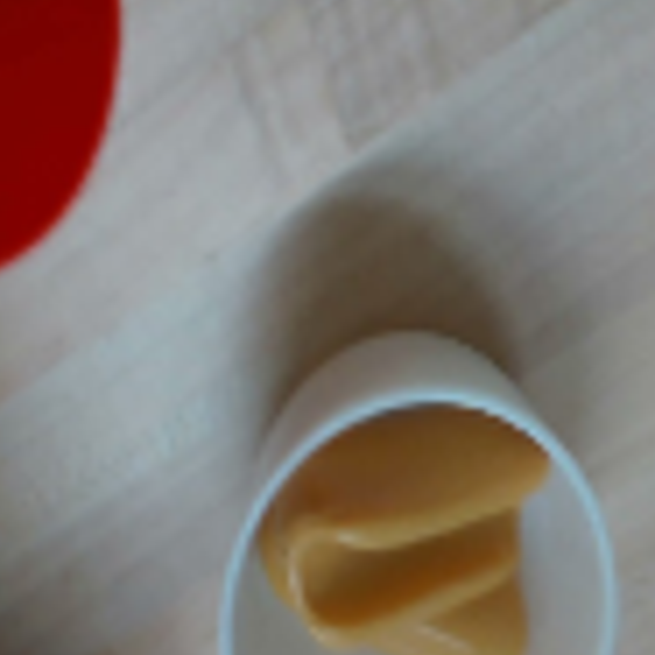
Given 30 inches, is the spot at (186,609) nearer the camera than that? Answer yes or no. yes
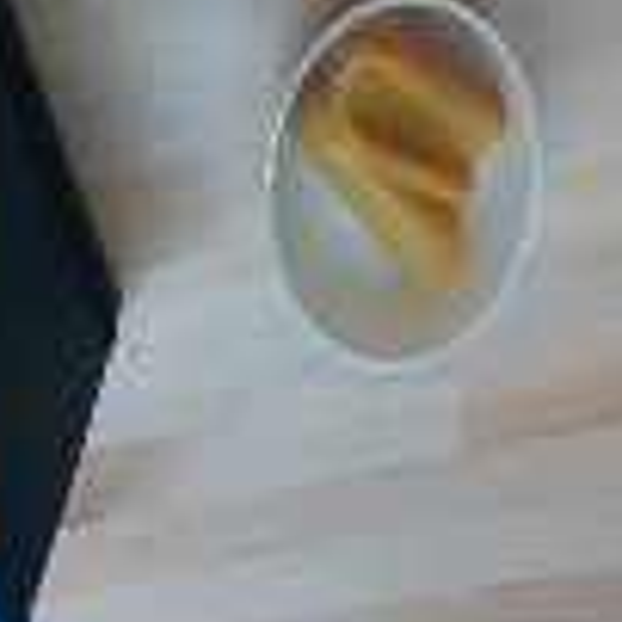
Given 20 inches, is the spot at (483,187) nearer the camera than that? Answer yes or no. yes
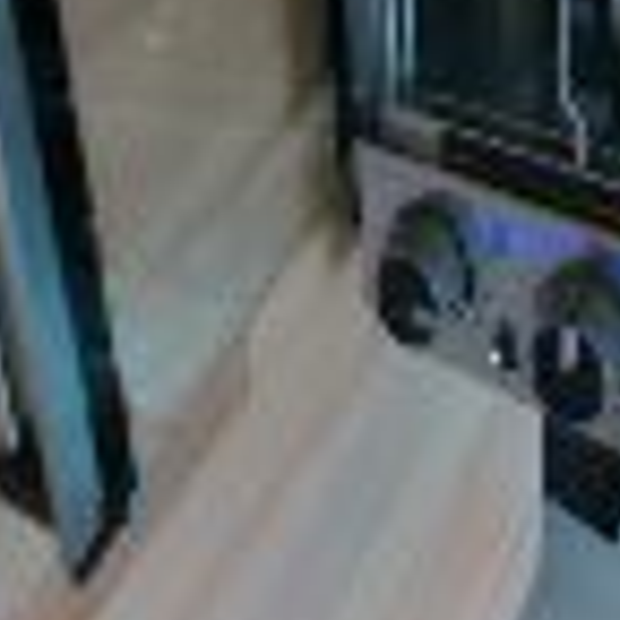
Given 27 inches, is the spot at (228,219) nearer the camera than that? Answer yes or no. yes
